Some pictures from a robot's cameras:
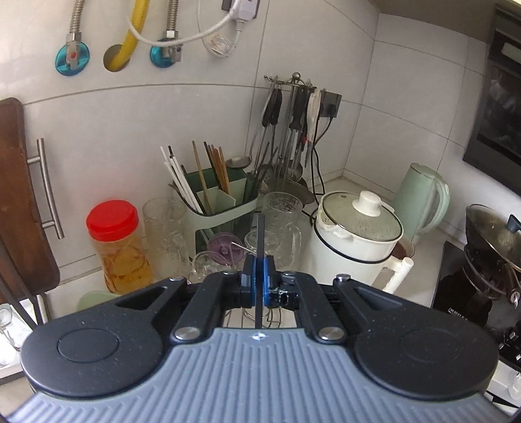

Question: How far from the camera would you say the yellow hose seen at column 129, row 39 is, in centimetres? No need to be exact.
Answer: 25 centimeters

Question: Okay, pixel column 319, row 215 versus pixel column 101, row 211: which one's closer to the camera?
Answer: pixel column 101, row 211

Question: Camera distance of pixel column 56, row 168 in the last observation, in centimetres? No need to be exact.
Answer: 29 centimeters

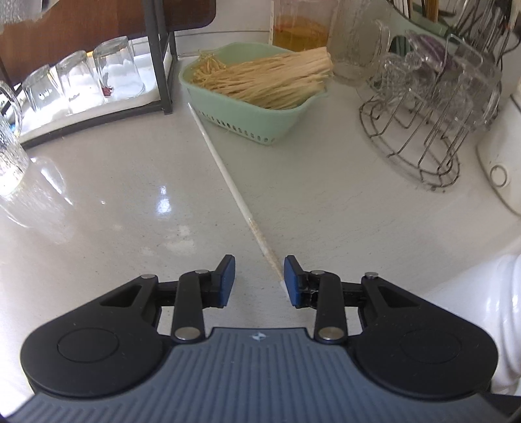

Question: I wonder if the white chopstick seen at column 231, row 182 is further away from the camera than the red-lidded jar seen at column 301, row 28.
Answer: no

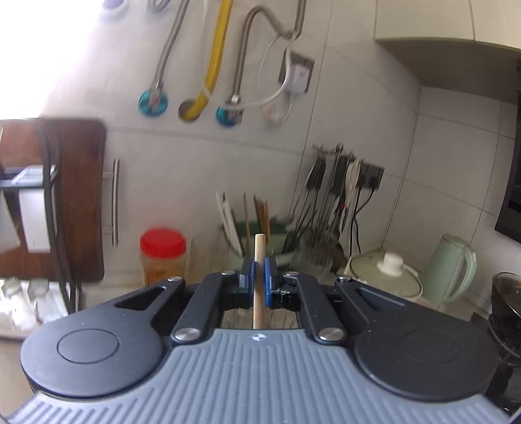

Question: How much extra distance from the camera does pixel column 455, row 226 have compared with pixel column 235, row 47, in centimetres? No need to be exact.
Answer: 34 centimeters

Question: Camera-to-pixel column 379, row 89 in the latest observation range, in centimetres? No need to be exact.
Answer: 72 centimeters

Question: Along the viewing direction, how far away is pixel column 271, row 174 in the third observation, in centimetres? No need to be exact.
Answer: 60 centimeters

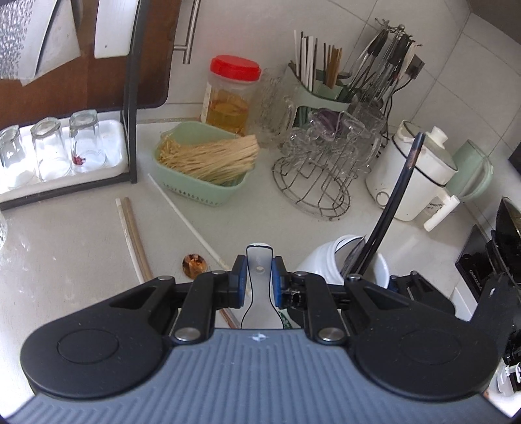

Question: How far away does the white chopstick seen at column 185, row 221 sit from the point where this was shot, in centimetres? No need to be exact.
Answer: 33 centimeters

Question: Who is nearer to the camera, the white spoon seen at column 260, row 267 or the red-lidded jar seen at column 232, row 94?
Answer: the white spoon

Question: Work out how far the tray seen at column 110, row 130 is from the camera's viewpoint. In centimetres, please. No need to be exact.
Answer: 38 centimeters

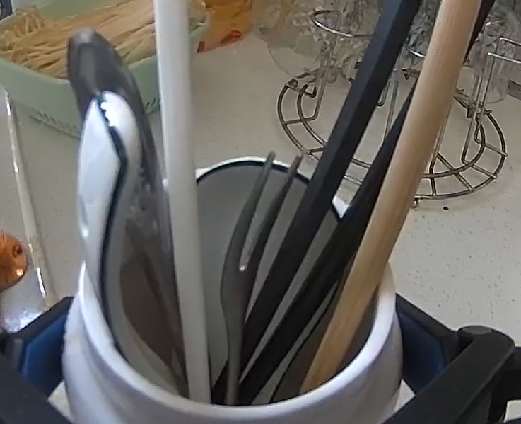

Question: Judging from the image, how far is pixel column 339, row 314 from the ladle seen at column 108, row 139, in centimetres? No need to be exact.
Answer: 6 centimeters

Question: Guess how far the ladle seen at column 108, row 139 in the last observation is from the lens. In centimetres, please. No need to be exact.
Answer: 7 centimeters

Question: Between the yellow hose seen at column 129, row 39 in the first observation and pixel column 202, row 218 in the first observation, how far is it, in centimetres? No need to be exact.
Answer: 33 centimeters

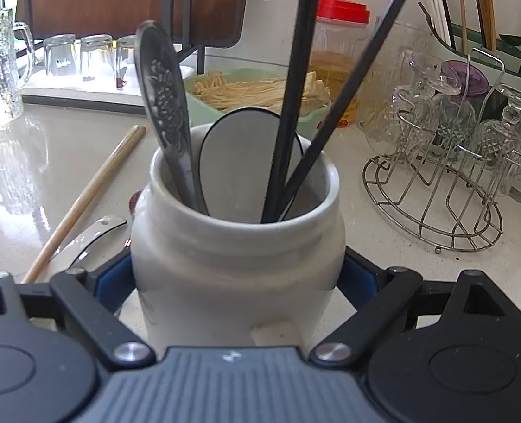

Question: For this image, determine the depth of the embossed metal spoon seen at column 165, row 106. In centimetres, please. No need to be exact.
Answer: 9 centimeters

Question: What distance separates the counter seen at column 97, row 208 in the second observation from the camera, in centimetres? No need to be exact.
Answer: 20 centimeters

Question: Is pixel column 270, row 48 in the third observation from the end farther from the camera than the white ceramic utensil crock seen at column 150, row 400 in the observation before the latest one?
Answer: yes

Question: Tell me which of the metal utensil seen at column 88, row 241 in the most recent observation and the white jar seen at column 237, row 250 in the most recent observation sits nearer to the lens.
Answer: the white jar

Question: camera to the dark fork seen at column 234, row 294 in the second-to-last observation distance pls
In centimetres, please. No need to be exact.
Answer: 11 centimeters

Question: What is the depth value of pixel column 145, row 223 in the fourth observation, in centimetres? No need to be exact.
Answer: 31 centimeters

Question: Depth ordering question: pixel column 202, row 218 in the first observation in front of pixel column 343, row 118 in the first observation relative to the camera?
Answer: yes

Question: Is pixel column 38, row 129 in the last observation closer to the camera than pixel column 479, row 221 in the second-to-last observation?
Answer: no

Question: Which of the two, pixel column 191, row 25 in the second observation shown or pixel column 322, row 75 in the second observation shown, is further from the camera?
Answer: pixel column 191, row 25 in the second observation shown

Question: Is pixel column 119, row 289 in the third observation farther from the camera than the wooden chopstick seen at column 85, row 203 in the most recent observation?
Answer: yes

